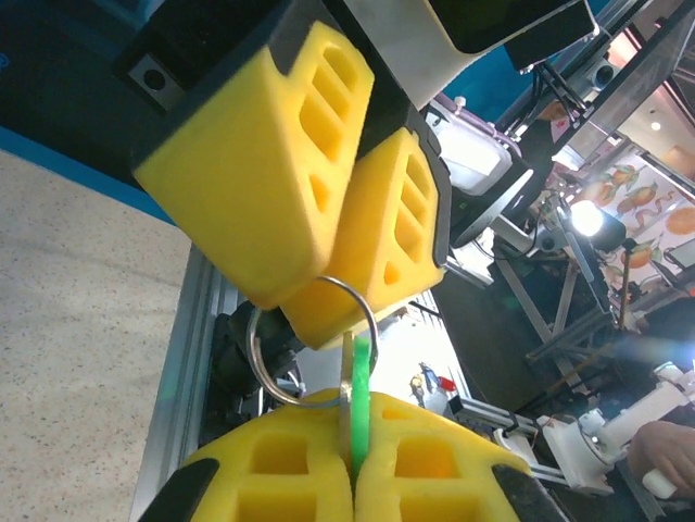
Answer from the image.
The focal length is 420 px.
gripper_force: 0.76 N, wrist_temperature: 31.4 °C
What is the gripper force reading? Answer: 0.76 N
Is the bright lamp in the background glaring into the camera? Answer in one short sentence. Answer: Yes, the lamp on the right shines brightly and causes some glare.
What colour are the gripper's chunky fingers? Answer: Yellow, with black parts
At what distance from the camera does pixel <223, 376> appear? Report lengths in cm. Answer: 52.0
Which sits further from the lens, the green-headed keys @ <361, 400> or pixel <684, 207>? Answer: pixel <684, 207>
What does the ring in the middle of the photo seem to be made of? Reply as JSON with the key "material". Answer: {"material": "metal"}
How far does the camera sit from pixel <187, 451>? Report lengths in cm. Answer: 45.3
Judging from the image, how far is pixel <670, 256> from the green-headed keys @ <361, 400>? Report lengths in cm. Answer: 403.5
